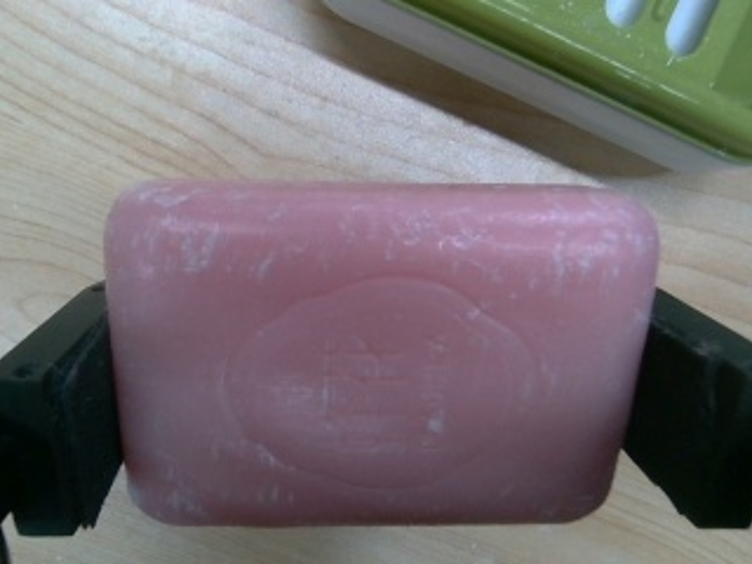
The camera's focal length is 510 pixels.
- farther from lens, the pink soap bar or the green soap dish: green soap dish
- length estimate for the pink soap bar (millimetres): 75
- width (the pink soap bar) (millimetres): 50
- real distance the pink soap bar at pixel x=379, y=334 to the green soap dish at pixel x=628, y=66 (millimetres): 76
